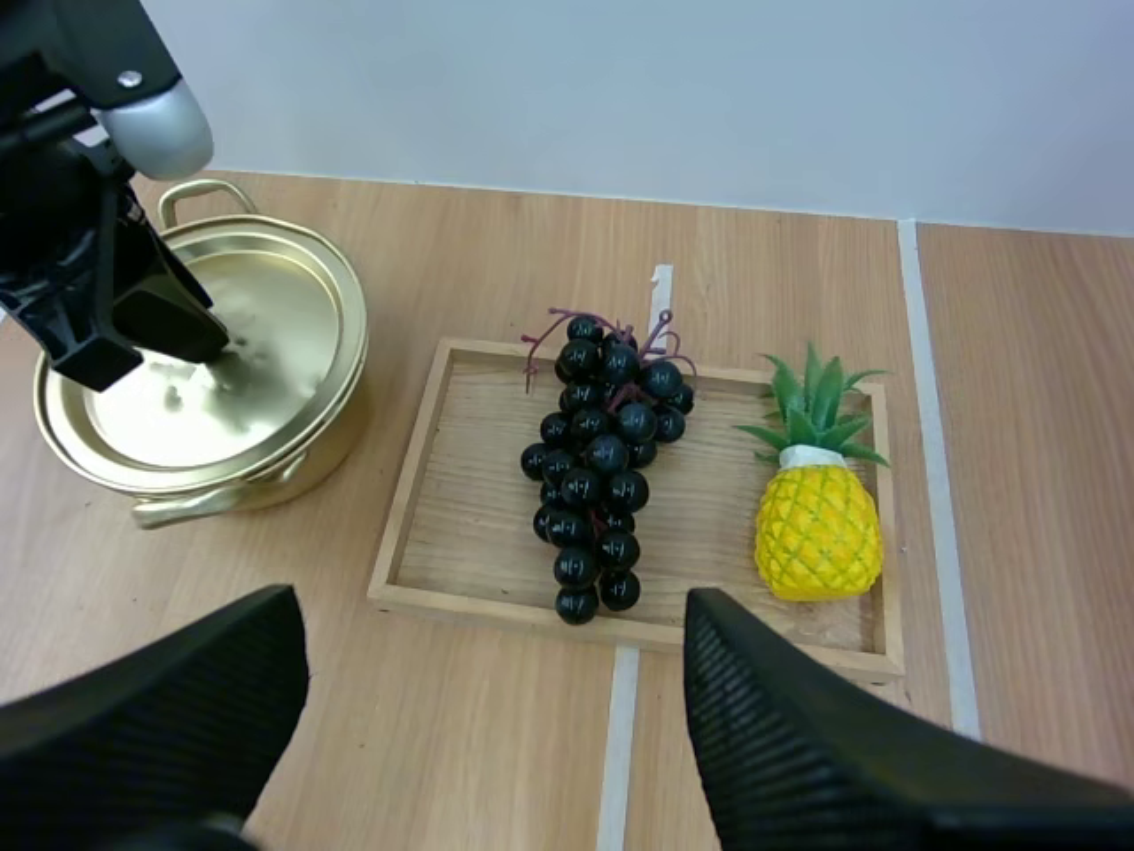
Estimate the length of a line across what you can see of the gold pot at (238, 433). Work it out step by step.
Actual span: about 16.8 cm
Edges: (127, 494), (321, 237)
Apparent span = sqrt((321 - 127)^2 + (494 - 237)^2) = 322 px
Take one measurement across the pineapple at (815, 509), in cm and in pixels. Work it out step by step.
Actual span: about 12.8 cm
Edges: (809, 344), (819, 599)
Apparent span = sqrt((819 - 809)^2 + (599 - 344)^2) = 255 px
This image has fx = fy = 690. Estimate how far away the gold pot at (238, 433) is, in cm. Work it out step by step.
Distance = focal length * actual span / apparent span = 690 * 16.8 / 322 = 36.0 cm
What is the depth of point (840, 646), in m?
0.339
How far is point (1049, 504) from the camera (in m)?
0.376
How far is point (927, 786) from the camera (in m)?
0.056
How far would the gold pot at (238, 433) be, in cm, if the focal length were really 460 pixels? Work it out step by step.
Distance = focal length * actual span / apparent span = 460 * 16.8 / 322 = 24.0 cm
